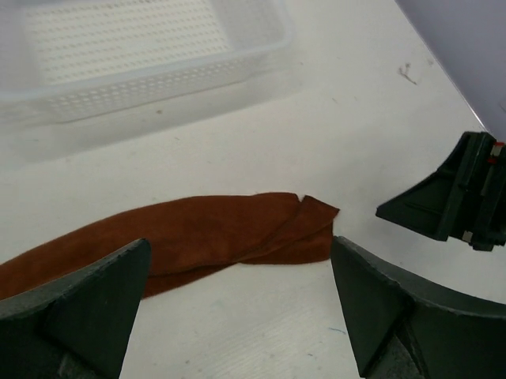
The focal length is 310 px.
The z-distance from the camera to the rust-brown towel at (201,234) is 36 cm.
Aligning the TCP with the rust-brown towel requires a shift to the left.
